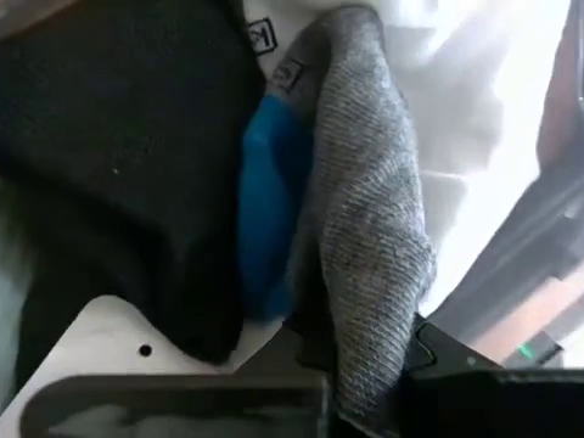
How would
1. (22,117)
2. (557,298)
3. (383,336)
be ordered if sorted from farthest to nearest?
(557,298), (22,117), (383,336)

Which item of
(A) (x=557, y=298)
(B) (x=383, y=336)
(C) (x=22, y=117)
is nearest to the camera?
(B) (x=383, y=336)

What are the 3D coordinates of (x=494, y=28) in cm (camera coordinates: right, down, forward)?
(6.3, -5.9, 11.8)

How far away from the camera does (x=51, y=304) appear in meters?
0.120

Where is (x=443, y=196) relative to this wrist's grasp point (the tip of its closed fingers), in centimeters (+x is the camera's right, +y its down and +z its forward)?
(3.3, -2.5, 1.5)

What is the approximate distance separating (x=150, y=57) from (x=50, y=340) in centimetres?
9.0

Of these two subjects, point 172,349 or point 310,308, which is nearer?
point 310,308

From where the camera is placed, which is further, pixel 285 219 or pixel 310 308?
pixel 285 219

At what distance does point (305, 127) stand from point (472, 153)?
5.8 cm

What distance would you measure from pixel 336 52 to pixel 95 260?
0.085m

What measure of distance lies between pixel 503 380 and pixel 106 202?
9.7 cm

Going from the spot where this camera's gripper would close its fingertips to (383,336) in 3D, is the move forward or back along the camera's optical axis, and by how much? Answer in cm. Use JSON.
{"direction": "back", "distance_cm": 4.2}

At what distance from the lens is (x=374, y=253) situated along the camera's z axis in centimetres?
7.7

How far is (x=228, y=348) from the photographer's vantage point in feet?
0.423

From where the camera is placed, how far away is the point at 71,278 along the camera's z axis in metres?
0.118

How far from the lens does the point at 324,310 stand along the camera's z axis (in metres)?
0.079

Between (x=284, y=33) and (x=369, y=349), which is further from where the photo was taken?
(x=284, y=33)

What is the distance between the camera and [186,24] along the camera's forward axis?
0.333 ft

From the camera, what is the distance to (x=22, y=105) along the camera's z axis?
0.092m

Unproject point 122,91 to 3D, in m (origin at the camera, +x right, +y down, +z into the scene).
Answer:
(-0.042, -0.032, 0.100)

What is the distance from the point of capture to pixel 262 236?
0.378 ft

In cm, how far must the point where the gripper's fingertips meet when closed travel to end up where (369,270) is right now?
3.3

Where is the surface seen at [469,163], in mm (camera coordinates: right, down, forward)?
(58, -18, 127)

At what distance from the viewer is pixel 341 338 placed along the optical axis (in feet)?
0.234

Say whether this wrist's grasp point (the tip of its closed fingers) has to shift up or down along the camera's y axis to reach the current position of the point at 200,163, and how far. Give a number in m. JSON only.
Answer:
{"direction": "up", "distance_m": 0.034}

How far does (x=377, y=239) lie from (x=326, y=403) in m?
0.046

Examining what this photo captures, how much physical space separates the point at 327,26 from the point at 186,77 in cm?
3.9
